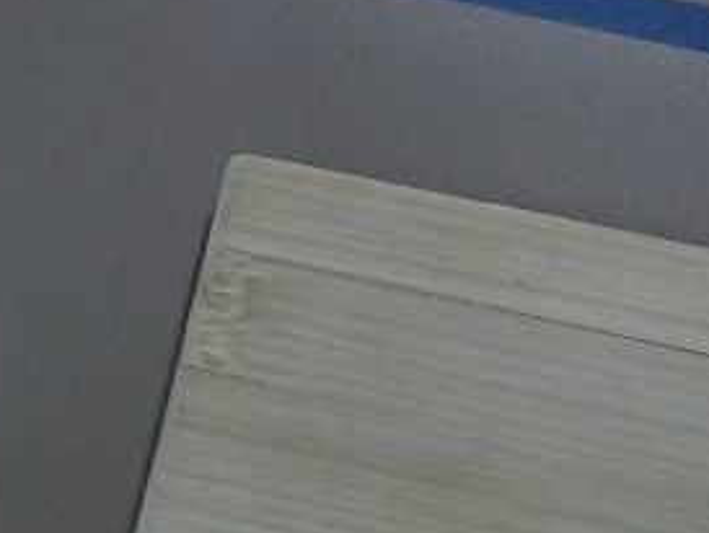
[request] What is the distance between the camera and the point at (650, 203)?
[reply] about 24.1 cm
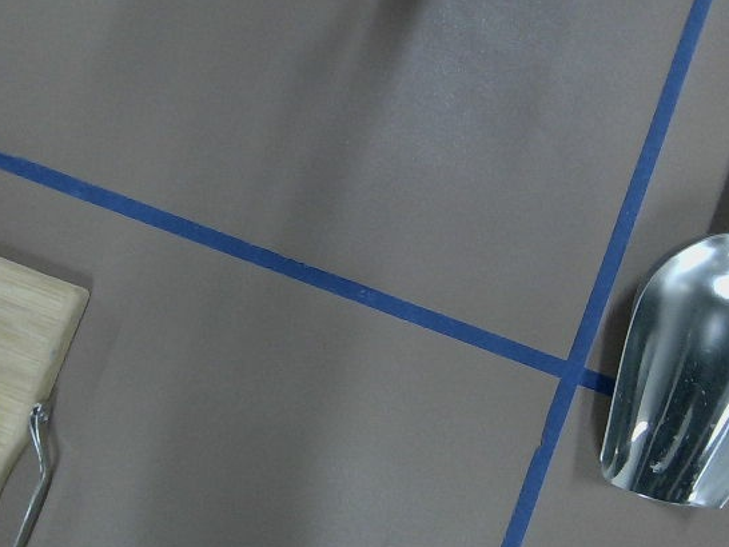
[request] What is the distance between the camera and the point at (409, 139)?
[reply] about 34.2 cm
